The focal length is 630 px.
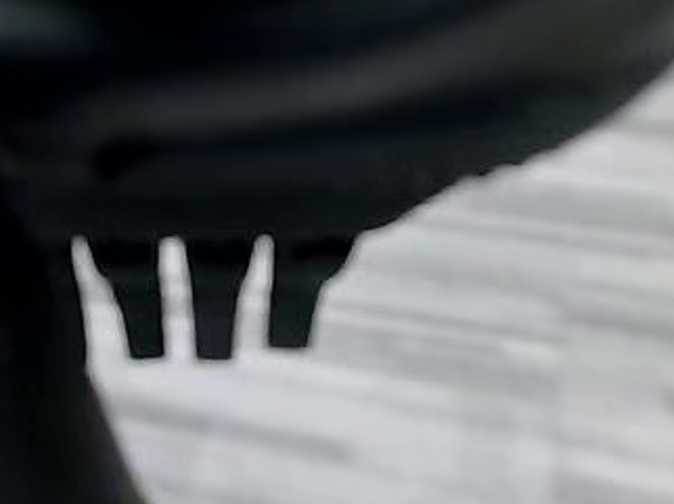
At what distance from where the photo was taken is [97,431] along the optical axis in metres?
0.07

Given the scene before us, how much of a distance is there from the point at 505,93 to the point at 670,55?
19 millimetres

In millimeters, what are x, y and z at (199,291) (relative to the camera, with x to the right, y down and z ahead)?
(-27, 7, 121)

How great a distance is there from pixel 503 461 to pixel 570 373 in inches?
4.35

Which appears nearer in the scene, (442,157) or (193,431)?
(442,157)

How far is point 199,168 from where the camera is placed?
0.06 meters

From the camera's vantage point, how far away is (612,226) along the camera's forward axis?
2.390 ft

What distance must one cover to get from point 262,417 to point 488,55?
59.2cm

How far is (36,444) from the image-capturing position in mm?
64

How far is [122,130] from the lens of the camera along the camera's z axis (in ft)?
0.18

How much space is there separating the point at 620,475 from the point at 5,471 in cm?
64.0

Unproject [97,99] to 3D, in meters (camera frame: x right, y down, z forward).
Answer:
(-0.020, -0.013, 0.053)

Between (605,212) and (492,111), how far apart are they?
723mm

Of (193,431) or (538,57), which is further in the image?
(193,431)

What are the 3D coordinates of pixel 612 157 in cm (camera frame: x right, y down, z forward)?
(28.2, -9.1, 76.8)

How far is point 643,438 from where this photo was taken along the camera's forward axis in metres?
0.62

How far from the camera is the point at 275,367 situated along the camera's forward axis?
25.23 inches

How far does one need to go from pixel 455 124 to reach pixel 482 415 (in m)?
0.60

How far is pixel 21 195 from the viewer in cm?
6.2

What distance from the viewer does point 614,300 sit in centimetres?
69.0
